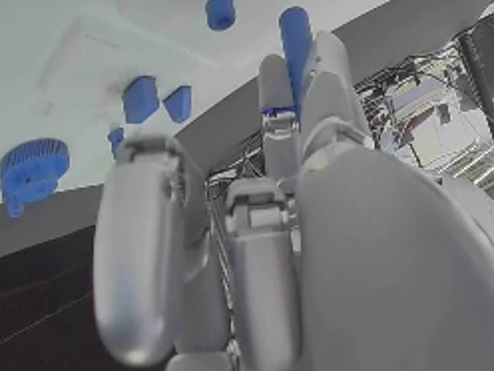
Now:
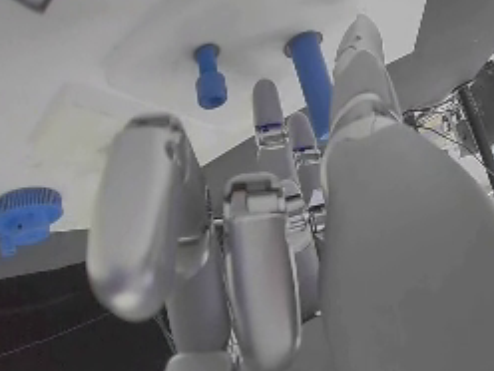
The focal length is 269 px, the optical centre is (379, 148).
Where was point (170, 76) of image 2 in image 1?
[180, 3]
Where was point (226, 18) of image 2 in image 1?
out of view
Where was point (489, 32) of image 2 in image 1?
out of view
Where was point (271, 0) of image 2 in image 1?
out of view
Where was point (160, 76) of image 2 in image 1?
[170, 5]
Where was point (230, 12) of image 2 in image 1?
out of view
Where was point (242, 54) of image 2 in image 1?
out of view
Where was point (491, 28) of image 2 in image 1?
out of view
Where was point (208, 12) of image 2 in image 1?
out of view
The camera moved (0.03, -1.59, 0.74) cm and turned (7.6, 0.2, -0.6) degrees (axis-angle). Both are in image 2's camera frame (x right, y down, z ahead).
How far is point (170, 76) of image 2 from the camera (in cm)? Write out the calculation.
Match in image 1: (180, 3)
Lens distortion: too large to triangulate
Depth by eye ~ 9.9 cm
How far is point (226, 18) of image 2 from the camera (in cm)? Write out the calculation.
Match in image 1: out of view, so can't triangulate
Depth by eye ~ 9.3 cm
